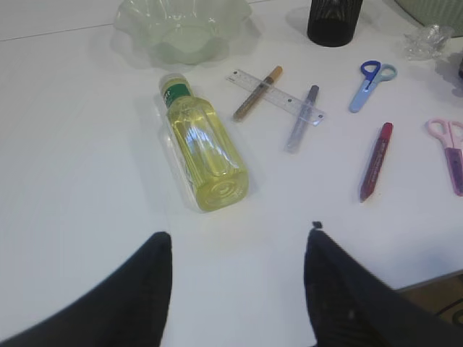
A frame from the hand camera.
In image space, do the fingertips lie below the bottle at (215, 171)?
Yes
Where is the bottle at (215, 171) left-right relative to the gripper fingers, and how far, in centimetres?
Left: 2.1 centimetres
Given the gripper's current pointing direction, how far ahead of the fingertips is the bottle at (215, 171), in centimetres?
23.9 centimetres
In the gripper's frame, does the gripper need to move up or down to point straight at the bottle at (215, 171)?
Down
